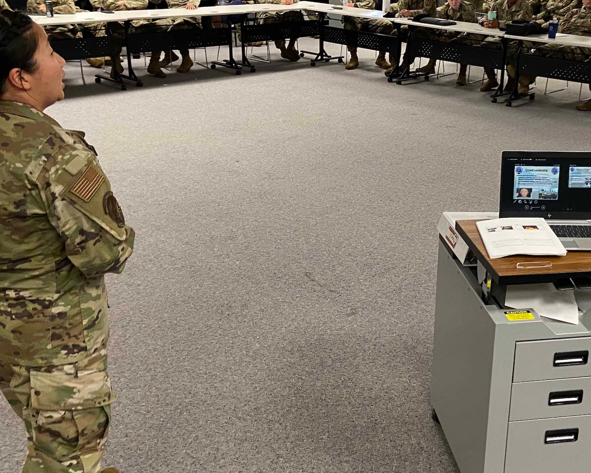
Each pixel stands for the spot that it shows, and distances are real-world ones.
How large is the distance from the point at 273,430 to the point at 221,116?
4.47 metres

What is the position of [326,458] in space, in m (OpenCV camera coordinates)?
(0.10, 0.70, 2.23)

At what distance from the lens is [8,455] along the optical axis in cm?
228

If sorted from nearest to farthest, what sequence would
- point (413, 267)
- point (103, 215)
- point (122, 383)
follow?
point (103, 215) < point (122, 383) < point (413, 267)

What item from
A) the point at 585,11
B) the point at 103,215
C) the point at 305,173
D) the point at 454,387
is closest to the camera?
the point at 103,215

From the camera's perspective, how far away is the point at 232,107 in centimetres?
678

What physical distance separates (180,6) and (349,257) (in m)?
6.35

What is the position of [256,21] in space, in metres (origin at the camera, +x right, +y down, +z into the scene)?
(-0.48, -2.68, 8.85)

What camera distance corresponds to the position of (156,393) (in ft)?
8.45

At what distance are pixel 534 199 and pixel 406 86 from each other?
5.97m

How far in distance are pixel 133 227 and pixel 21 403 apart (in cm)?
248

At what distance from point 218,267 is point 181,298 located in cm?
35

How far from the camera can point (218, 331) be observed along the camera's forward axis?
298 cm

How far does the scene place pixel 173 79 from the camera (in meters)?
8.17

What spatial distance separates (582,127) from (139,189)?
382cm

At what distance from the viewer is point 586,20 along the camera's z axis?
7.06 m

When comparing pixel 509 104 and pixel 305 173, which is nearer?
pixel 305 173

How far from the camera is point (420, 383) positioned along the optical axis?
2579mm

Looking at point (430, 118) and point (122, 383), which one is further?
point (430, 118)

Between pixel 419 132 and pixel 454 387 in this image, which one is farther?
pixel 419 132

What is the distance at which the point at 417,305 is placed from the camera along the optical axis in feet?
10.3

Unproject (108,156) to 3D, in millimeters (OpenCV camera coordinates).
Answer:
(-1376, -592, 5293)

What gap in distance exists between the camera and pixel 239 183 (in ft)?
15.4
